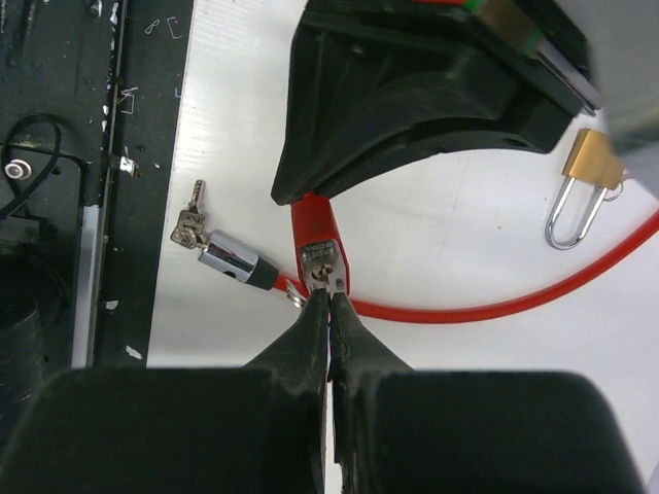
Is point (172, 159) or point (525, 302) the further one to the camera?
point (525, 302)

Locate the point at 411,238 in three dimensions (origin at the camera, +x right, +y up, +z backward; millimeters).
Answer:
(70, 12, -360)

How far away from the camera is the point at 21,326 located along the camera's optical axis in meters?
0.182

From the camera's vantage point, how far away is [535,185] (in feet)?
1.246

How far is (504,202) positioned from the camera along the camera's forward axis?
0.375 meters

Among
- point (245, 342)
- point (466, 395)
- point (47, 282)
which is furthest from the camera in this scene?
point (245, 342)

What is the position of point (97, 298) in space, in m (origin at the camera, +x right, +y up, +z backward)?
(-0.186, -0.037, -0.316)

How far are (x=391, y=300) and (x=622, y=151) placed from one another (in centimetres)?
31.2

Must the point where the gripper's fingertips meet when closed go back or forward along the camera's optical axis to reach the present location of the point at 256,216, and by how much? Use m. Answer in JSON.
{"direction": "forward", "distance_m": 0.167}

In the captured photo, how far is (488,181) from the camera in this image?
36.5 centimetres

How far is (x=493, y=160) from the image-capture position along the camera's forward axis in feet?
1.180

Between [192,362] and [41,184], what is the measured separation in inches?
6.80

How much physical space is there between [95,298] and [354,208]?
0.712 feet

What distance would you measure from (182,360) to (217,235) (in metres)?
0.115

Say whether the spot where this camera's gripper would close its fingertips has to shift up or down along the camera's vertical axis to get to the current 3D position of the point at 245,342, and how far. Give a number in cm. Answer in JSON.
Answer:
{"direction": "down", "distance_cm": 5.9}

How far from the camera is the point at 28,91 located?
0.826ft

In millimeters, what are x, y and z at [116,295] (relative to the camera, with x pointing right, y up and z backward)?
(-174, -36, -323)

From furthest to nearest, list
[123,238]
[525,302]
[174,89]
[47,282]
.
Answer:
[525,302] → [123,238] → [174,89] → [47,282]

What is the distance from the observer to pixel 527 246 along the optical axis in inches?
15.67

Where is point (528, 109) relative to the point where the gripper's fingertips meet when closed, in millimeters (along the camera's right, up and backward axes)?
(55, 58, 38)

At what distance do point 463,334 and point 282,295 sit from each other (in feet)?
0.634

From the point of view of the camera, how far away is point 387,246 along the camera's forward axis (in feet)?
1.167

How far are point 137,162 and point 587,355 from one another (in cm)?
51.2

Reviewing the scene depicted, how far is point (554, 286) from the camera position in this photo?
1.372 feet

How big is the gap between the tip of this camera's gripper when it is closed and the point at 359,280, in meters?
0.210

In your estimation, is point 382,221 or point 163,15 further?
point 382,221

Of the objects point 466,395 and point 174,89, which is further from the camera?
point 174,89
